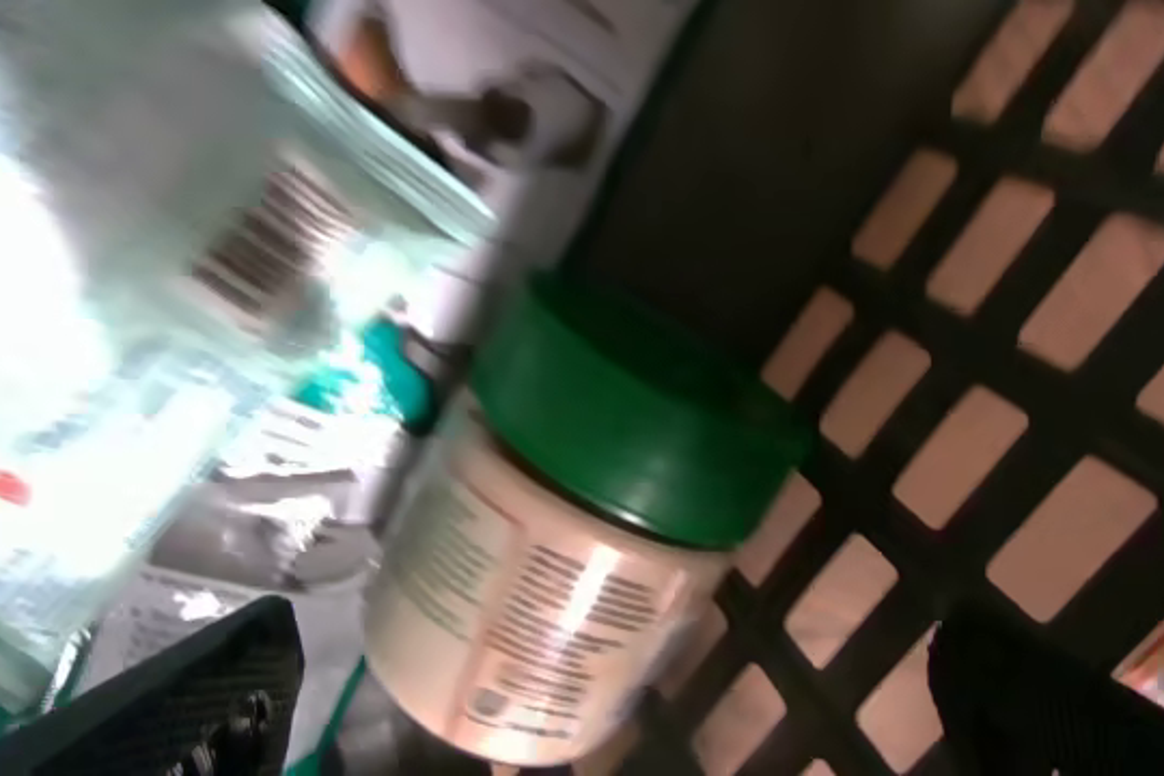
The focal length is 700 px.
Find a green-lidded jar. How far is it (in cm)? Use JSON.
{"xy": [561, 537], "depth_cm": 11.7}
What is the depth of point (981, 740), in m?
0.084
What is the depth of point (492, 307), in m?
0.151
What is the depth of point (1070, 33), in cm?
13.1
